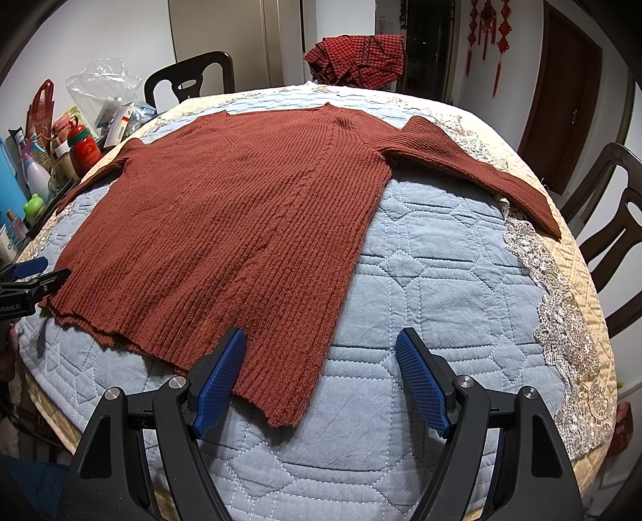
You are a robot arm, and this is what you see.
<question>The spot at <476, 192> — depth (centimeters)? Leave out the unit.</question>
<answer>20.0</answer>
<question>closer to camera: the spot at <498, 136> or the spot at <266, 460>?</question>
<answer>spot at <266, 460></answer>
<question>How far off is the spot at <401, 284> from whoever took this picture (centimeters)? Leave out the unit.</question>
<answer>13.9</answer>
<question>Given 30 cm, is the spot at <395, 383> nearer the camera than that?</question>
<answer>yes</answer>
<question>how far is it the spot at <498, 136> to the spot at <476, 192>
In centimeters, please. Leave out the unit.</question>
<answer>31.0</answer>
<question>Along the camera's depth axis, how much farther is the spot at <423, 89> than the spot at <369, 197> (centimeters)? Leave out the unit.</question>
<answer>250.4</answer>
